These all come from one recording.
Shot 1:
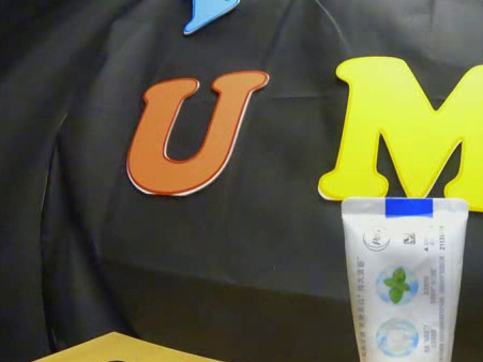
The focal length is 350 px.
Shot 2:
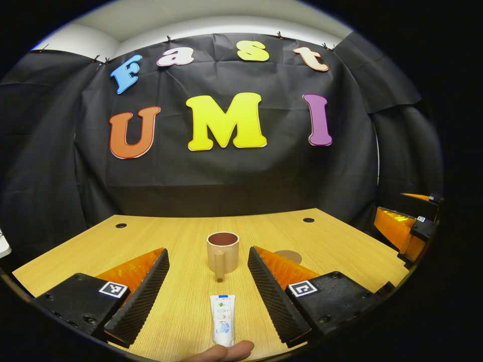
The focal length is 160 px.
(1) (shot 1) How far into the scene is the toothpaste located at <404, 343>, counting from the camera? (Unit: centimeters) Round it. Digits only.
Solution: 8
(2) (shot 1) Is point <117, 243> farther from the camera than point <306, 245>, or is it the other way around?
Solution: point <117, 243>
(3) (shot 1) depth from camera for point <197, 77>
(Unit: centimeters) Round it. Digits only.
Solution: 68
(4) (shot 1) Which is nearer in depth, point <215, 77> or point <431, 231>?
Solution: point <431, 231>
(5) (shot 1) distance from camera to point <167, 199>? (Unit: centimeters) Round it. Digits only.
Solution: 62
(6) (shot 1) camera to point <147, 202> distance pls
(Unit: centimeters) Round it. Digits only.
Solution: 63
